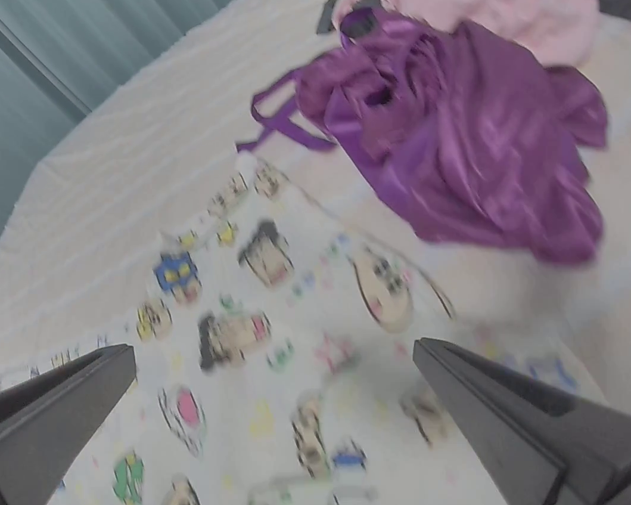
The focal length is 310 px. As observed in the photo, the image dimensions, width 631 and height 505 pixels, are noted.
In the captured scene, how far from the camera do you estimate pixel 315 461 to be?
0.549 ft

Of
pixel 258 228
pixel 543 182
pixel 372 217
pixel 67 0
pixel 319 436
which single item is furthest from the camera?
pixel 67 0

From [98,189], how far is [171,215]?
285 millimetres

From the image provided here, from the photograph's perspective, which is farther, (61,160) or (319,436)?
(61,160)

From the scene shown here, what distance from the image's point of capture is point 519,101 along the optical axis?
0.16 meters

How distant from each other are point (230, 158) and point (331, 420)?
0.28 meters

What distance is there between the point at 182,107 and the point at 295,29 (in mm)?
252

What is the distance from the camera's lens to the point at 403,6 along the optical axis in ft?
0.81

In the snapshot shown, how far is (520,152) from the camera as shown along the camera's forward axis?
0.15m

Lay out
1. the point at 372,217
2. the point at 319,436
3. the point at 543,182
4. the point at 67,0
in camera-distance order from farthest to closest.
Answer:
1. the point at 67,0
2. the point at 372,217
3. the point at 319,436
4. the point at 543,182

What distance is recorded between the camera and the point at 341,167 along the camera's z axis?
25.9cm

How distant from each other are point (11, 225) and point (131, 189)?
2.717 ft

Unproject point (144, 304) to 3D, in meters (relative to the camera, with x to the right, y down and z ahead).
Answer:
(-0.165, 0.057, 0.277)

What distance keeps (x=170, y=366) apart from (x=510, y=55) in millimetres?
341

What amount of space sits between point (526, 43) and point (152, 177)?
1.526ft

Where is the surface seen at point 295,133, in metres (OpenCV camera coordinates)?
(-0.018, -0.121, 0.299)

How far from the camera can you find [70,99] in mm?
1049

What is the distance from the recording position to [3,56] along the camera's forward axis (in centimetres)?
76.0

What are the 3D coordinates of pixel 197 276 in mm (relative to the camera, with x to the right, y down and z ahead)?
(-104, 24, 265)

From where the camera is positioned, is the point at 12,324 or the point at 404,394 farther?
the point at 12,324

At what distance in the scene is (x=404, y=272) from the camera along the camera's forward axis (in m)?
0.18

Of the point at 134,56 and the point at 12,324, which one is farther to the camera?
the point at 134,56

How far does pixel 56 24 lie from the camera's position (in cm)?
78.1
